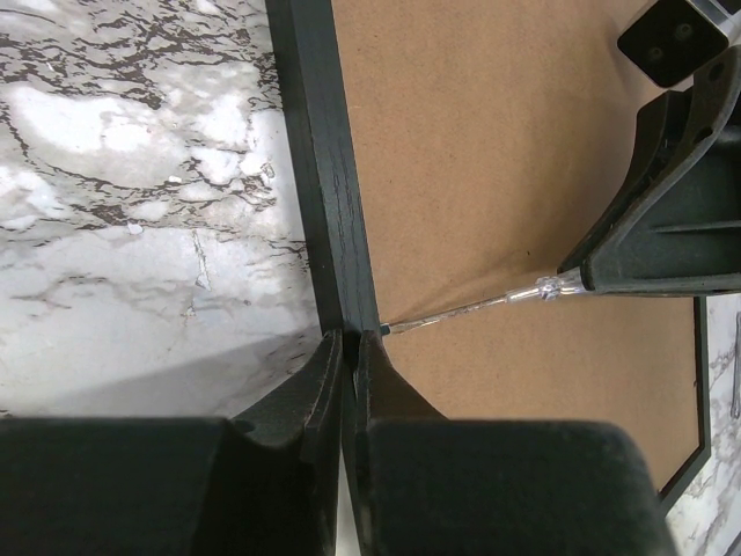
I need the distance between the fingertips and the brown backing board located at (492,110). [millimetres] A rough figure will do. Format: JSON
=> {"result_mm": 120}
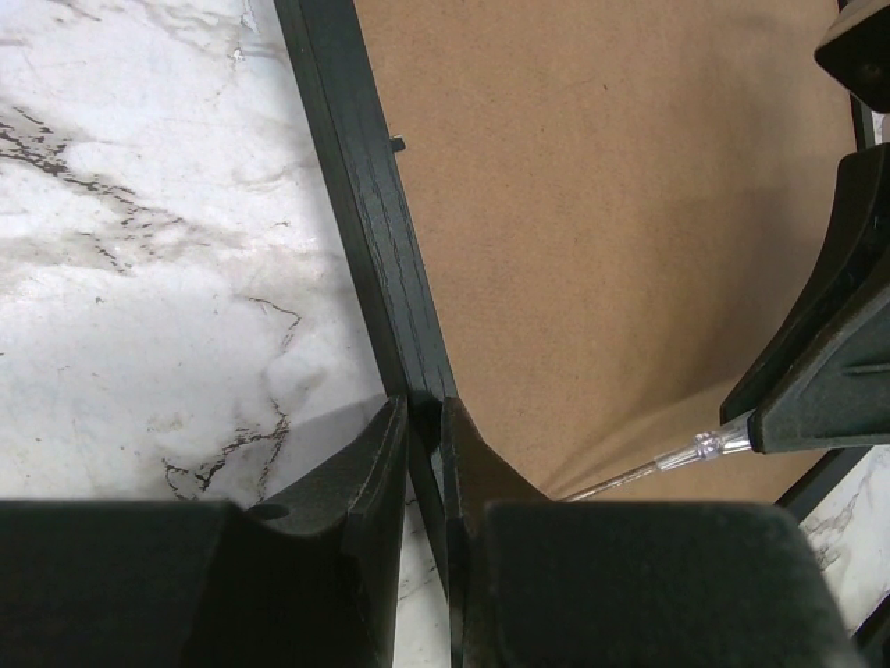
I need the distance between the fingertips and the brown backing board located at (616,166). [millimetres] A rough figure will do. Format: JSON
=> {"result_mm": 118}
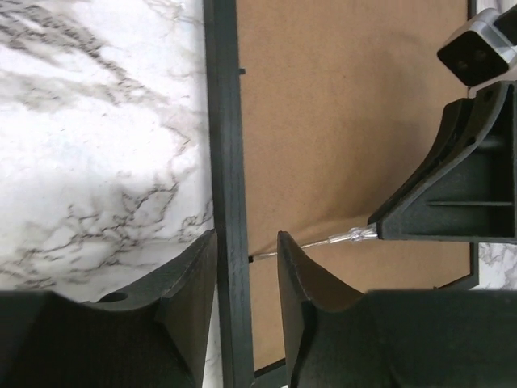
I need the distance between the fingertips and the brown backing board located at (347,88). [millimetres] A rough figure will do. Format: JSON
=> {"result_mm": 159}
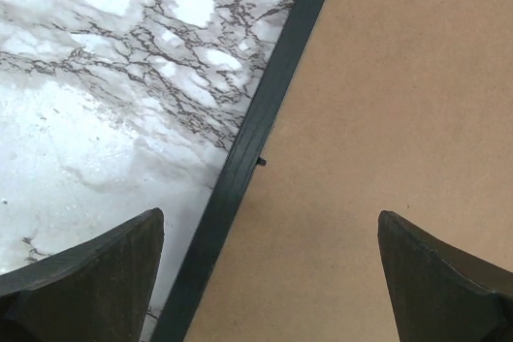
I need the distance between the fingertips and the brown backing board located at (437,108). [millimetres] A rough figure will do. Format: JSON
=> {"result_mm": 161}
